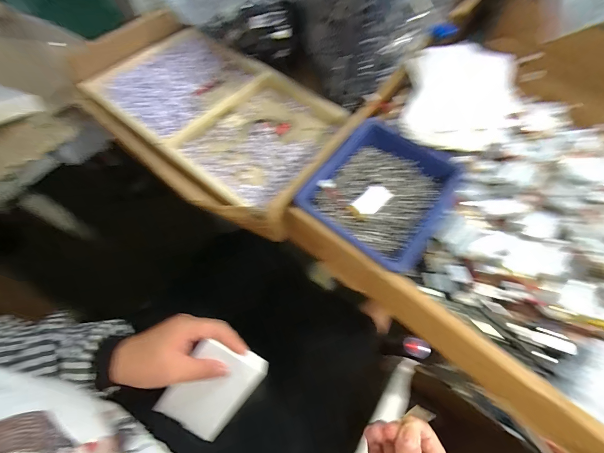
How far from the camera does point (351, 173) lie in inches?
11.63

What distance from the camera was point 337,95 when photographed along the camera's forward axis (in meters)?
0.355

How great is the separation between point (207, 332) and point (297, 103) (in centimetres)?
32.4

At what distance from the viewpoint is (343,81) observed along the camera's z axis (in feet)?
1.110

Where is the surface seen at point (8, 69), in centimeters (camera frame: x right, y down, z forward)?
(-50.7, -27.2, 45.9)

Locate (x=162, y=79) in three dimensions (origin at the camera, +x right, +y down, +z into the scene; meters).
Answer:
(-0.198, -0.208, 0.377)

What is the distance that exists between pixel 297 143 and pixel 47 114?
349 millimetres

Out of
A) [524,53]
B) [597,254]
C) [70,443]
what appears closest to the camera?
[70,443]

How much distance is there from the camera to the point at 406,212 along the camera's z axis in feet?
0.910

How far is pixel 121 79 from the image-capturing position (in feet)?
1.216

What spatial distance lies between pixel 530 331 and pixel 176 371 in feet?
1.114

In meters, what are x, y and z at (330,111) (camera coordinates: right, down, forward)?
(0.040, -0.160, 0.371)

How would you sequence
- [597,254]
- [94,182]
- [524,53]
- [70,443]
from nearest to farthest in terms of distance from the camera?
[70,443] → [597,254] → [524,53] → [94,182]

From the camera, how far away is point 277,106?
1.257ft

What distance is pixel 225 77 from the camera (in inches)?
15.75

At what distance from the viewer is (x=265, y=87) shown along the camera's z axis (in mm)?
390

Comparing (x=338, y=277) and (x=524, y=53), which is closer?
(x=338, y=277)

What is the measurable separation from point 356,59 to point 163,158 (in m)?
0.259

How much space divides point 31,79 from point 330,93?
532 millimetres

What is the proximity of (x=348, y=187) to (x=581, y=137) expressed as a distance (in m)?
0.263

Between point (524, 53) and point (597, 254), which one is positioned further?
point (524, 53)

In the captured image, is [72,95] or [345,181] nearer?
[345,181]

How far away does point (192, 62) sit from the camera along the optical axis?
40.3 centimetres
